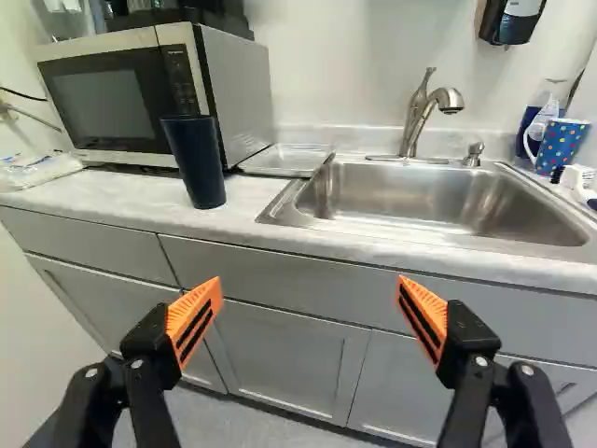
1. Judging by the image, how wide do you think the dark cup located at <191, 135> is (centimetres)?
I'd estimate 7.4 centimetres.
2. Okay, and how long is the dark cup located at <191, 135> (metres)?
Probably 0.170 metres.
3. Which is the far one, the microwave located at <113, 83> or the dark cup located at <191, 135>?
The microwave is further away.
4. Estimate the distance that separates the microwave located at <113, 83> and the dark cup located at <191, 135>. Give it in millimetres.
That's roughly 351 millimetres.
